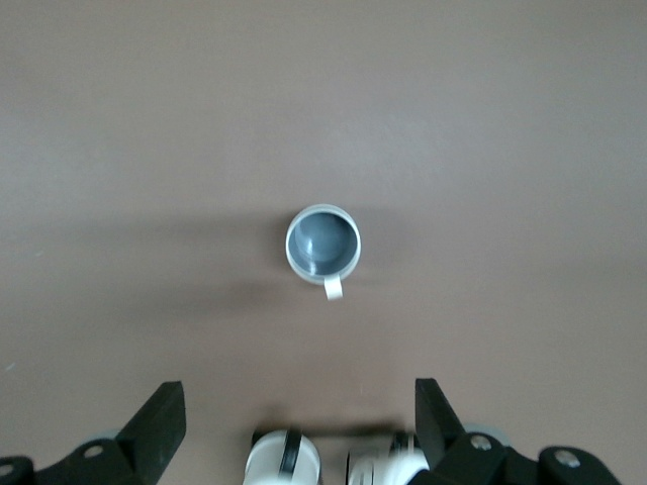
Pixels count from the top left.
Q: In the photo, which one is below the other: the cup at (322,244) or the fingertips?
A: The fingertips.
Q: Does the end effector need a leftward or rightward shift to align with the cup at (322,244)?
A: Right.
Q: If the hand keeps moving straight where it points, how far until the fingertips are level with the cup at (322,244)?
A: ~13.6 in.
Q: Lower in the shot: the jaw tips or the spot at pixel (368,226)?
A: The jaw tips.
